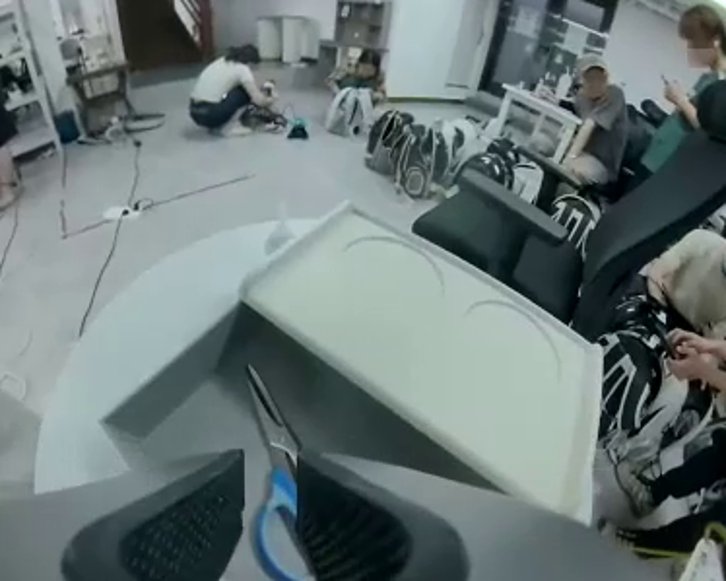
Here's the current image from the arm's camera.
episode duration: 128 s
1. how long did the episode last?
The episode lasted 128 s.
2. Camera-to-cream box at <429, 356> range (mm)? A rough figure will do.
171
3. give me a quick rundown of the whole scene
A gripper is holding blue-handled scissors near an open, pale box on a round white table. Behind it is a room with several people sitting, standing or crouching, plus black and white bags on the floor. Cables run across the floor on the left.
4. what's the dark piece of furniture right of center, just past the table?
a black office chair
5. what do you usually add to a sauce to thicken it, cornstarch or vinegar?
cornstarch
6. camera to pixel <134, 123> distance pls
(in mm) A rough figure will do.
1925
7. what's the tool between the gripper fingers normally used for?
cutting things
